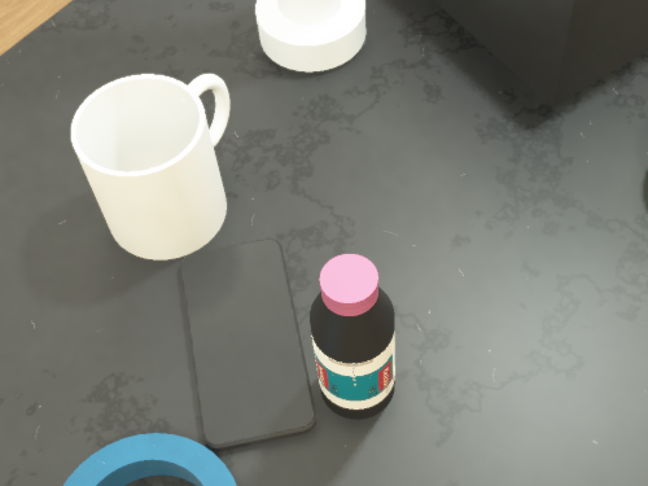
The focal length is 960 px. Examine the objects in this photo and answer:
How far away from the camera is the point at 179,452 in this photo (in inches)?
21.56

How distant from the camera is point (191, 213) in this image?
626 mm

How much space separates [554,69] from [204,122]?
257 millimetres

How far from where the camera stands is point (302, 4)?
710mm

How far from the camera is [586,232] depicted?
2.115 ft

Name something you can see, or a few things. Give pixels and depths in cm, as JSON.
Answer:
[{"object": "mug", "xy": [148, 139], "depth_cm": 67.3}, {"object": "bottle", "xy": [354, 338], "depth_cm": 50.2}]

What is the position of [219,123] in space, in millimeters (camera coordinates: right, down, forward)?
(-73, -83, 678)

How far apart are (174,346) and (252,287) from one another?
6.3 cm

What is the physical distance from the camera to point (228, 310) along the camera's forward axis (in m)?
0.619

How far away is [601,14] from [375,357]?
307 mm

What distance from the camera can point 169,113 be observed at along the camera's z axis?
2.137ft

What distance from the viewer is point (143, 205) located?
60.4 cm

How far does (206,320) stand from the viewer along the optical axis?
0.615m

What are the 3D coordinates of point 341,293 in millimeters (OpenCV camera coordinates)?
(9, 26, 485)
